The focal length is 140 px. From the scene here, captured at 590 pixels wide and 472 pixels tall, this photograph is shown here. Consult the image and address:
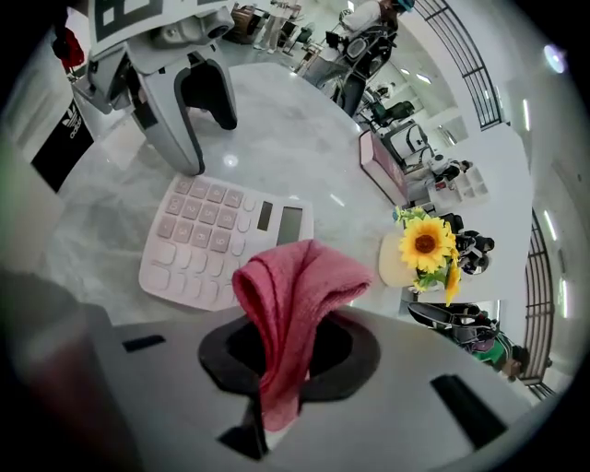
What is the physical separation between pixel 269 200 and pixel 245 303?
100mm

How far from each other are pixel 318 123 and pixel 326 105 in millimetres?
139

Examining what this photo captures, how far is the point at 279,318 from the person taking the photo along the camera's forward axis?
0.232 ft

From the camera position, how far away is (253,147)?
172 mm

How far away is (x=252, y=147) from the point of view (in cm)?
17.2

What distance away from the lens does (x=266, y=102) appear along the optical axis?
205mm

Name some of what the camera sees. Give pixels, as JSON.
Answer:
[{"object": "red cloth", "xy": [295, 295]}]

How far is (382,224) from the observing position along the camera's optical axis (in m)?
0.32

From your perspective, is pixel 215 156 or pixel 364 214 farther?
pixel 364 214

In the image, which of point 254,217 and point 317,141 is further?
point 317,141

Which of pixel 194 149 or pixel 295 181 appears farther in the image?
pixel 295 181

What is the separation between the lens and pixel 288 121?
0.22m

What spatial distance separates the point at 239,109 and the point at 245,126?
44 millimetres

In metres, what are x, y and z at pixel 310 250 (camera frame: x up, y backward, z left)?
(-0.016, -0.107, -0.012)

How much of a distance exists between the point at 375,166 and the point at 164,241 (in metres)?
0.41

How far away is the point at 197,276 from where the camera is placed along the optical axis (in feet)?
0.32

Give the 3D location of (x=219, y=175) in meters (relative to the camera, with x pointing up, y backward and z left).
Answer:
(0.063, -0.143, 0.086)

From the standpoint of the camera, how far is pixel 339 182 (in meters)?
0.26
